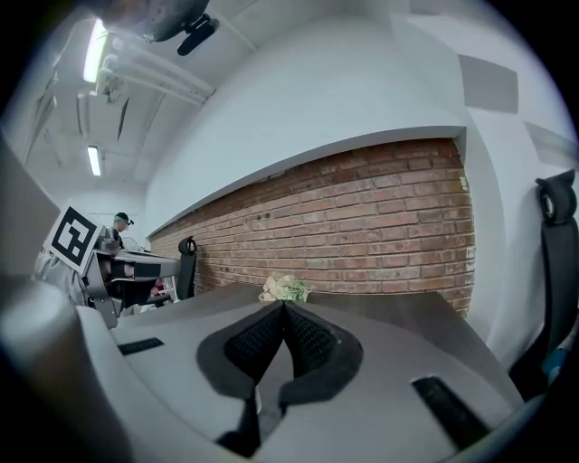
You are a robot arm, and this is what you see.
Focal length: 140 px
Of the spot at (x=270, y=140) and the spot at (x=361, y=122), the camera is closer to the spot at (x=361, y=122).
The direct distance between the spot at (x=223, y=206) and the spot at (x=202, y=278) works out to 79.6 cm.
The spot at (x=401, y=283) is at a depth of 47.8 cm.
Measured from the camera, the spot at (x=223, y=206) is 102.1 cm away.
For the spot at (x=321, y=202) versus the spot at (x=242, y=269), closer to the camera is the spot at (x=321, y=202).
